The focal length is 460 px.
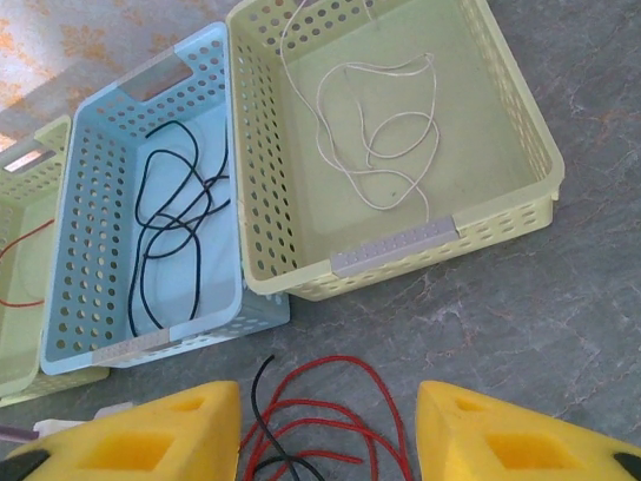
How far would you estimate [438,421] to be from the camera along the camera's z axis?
0.252ft

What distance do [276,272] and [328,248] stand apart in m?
0.061

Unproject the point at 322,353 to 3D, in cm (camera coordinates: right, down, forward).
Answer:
(0.2, 8.8, 36.5)

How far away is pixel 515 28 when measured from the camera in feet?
1.249

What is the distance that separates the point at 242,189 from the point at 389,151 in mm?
133

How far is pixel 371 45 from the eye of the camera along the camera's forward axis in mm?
444

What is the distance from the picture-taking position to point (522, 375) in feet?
0.967

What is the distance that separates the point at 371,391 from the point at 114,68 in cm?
48.8

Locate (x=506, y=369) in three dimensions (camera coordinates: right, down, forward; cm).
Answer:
(12.2, 8.4, 30.0)

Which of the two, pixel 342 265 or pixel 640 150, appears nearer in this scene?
pixel 342 265

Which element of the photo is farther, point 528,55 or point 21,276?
point 21,276

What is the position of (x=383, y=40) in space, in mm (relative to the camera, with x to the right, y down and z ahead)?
(61, -193, 439)

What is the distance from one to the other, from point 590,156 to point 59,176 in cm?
59.0

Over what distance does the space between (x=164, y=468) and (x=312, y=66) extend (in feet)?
1.510

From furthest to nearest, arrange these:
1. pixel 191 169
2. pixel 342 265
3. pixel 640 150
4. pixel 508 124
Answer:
1. pixel 191 169
2. pixel 508 124
3. pixel 640 150
4. pixel 342 265

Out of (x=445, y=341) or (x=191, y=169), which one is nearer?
(x=445, y=341)

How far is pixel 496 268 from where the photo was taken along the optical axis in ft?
1.063

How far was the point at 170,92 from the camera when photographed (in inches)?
19.47

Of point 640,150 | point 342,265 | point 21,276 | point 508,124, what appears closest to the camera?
point 342,265

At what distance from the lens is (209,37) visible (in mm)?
440

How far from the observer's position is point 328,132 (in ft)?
1.409

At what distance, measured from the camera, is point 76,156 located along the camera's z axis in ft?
1.581

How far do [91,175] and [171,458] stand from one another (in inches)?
19.46
